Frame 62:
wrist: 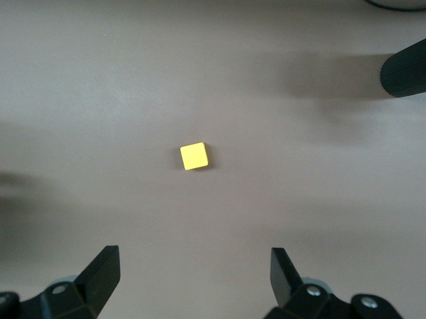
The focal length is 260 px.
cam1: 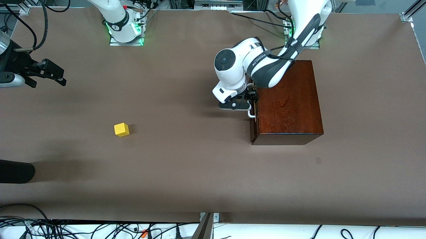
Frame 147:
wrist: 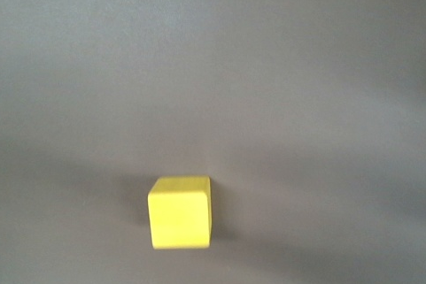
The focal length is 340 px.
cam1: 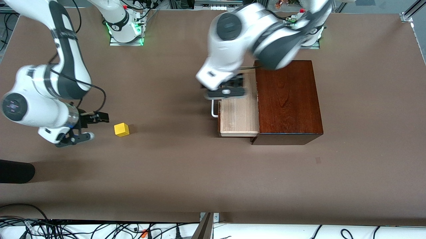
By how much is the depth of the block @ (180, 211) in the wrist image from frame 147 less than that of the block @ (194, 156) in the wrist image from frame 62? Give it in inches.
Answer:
10.1 in.
